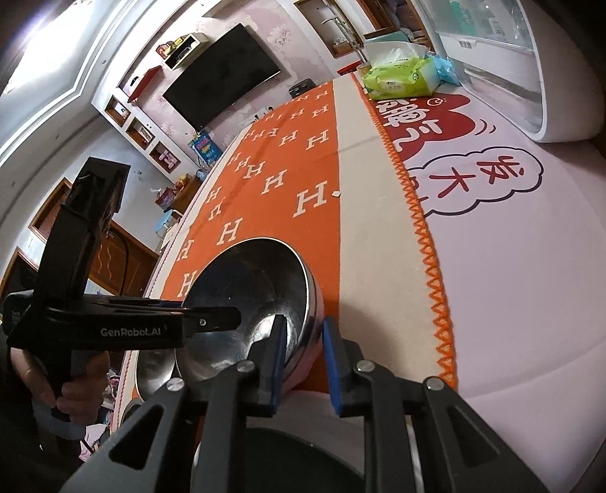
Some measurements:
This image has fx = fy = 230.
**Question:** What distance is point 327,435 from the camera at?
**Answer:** around 10.9 cm

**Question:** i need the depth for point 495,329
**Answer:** around 10.4 cm

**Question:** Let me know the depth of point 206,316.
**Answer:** around 14.7 cm

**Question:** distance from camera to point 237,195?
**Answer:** around 42.3 cm

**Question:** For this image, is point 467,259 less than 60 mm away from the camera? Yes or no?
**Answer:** no

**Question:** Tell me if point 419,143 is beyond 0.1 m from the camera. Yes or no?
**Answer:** yes

